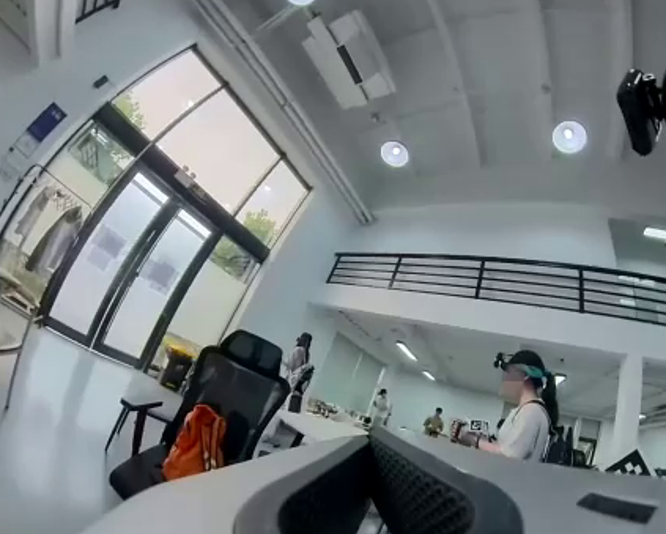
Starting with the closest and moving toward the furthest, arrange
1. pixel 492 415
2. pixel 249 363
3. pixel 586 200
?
pixel 249 363 < pixel 586 200 < pixel 492 415

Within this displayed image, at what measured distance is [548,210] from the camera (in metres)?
3.27

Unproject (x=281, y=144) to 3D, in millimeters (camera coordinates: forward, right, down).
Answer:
(4589, -1047, -2406)

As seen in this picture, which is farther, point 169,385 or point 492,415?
point 492,415

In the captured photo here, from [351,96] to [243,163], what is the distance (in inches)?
85.71

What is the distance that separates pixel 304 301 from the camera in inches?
191.29

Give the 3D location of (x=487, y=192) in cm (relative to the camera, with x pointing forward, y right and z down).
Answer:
(414.6, 299.3, -160.5)

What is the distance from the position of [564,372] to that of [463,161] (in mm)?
4851

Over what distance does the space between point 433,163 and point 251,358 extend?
17.830 ft

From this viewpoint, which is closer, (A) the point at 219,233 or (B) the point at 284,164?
(A) the point at 219,233

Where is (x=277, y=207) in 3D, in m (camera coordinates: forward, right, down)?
(4.808, -1.096, -1.194)

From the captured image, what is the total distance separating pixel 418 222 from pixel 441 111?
7.568 feet

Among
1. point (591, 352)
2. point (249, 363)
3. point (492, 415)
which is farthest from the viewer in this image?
point (492, 415)

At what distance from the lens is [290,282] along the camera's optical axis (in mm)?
4636

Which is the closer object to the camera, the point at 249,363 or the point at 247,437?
the point at 247,437

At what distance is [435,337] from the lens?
4384mm

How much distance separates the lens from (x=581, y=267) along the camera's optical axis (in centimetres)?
241.5

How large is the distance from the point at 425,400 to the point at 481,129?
7712 mm

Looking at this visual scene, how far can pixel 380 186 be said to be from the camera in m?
6.05

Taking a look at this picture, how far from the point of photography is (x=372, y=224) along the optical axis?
18.449 ft

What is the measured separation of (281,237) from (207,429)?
4020mm

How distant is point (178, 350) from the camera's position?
3095 mm

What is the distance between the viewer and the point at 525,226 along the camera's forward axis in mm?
3395
